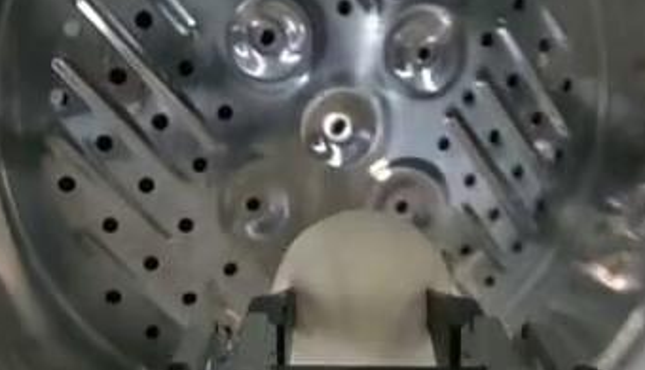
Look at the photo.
> Is the point at x=524, y=19 in front of the point at x=350, y=331, as seen from the camera?
(a) No (b) Yes
a
> So how far is the point at x=112, y=222 from the point at x=386, y=29?
(a) 7.1 centimeters (b) 3.4 centimeters (c) 1.7 centimeters (d) 14.5 centimeters
d
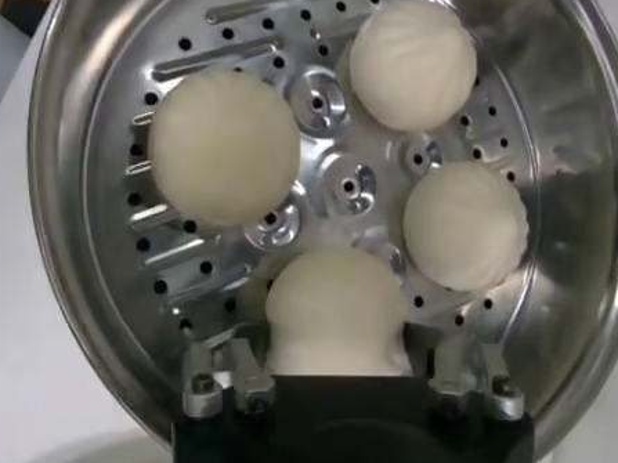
> Is the point at x=79, y=101 in front of the point at x=289, y=17, as seen from the camera?
(a) No (b) Yes
b
> So how far is the point at x=3, y=180 from the point at x=210, y=172?
(a) 6.1 centimeters (b) 9.5 centimeters (c) 22.6 centimeters (d) 14.7 centimeters
c
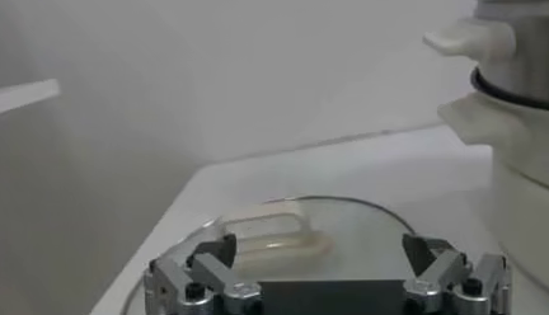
> Is the point at x=188, y=41 in front of the point at x=525, y=8, as seen from the camera?
(a) Yes (b) No
b
> So how far is the point at x=512, y=43 from the point at x=282, y=216?
(a) 103.7 centimeters (b) 218.4 centimeters (c) 49.3 centimeters (d) 23.4 centimeters
d
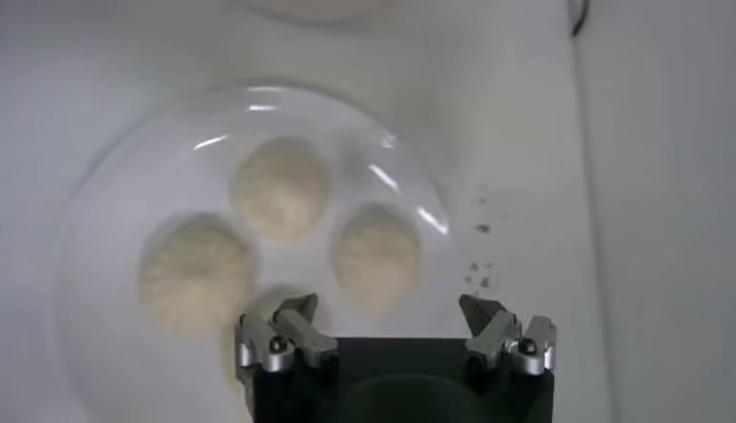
> Is the point at x=85, y=352 in front of the point at x=498, y=236, as seen from the camera?
(a) No (b) Yes
b
> So how far is the point at x=487, y=62 from the point at x=330, y=71?
(a) 7.6 centimeters (b) 4.8 centimeters (c) 18.9 centimeters (d) 11.9 centimeters
c
